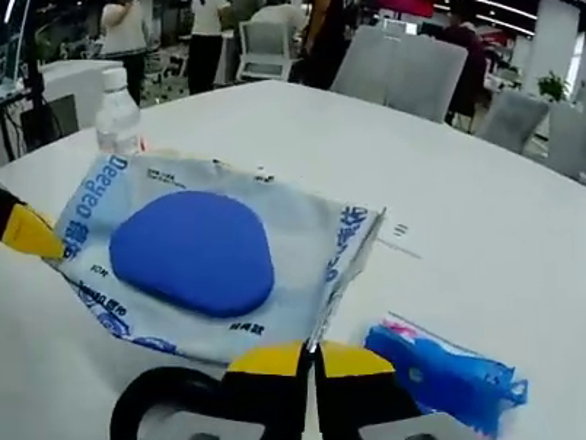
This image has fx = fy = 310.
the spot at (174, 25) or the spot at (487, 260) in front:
the spot at (487, 260)
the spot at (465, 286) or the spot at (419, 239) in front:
the spot at (465, 286)
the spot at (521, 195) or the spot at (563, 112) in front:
the spot at (521, 195)
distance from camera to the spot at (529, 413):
16.9 cm
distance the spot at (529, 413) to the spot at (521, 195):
45.2 cm
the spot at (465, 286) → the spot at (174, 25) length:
592.0 cm
